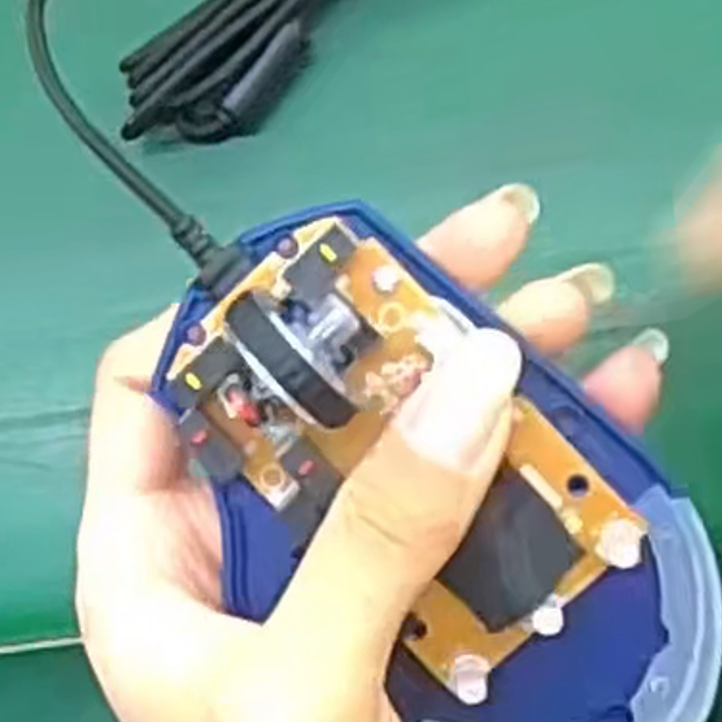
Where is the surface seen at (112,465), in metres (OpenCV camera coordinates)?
(-0.046, 0.019, 0.240)

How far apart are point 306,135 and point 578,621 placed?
0.161m

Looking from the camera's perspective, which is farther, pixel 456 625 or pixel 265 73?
pixel 265 73

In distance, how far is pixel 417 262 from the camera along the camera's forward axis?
9.03 inches

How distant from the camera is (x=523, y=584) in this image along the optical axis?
9.03 inches

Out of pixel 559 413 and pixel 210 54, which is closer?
pixel 559 413

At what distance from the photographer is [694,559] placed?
0.234 metres

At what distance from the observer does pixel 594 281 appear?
22.9 centimetres

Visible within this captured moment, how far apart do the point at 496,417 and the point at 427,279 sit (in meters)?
0.029

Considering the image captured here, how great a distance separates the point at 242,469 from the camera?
0.748 ft

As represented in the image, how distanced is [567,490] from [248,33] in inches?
5.50

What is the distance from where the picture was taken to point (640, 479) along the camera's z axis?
0.765ft

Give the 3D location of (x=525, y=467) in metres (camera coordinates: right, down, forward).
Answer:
(0.028, 0.018, 0.229)

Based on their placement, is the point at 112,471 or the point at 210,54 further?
the point at 210,54

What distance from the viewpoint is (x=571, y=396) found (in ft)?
0.753

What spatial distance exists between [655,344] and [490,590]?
5.1cm

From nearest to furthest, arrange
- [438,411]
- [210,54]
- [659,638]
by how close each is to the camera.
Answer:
1. [438,411]
2. [659,638]
3. [210,54]

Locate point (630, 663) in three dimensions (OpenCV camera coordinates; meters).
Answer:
(0.048, 0.054, 0.237)

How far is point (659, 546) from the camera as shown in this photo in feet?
0.774

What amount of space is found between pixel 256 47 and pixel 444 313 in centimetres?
11.1

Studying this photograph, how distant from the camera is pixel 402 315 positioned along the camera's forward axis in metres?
0.227

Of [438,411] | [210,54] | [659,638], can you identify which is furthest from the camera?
[210,54]

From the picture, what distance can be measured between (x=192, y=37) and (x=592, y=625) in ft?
0.531
